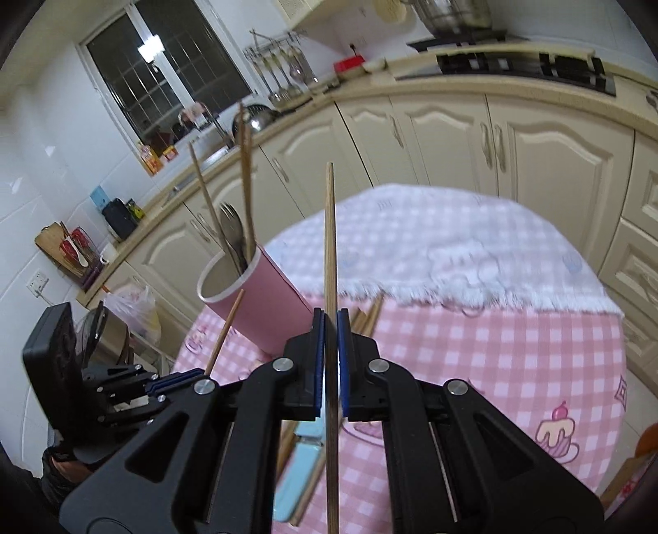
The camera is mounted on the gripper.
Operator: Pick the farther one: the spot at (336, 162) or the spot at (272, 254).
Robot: The spot at (336, 162) lies farther out.
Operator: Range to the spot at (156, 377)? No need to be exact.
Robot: Maybe 17cm.
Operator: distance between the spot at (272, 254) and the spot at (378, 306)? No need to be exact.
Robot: It comes to 22cm.
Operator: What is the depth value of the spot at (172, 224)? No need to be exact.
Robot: The depth is 100cm.
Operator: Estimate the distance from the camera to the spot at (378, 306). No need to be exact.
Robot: It's roughly 26cm from the lens.
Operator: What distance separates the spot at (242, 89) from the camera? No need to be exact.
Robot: About 140cm from the camera.
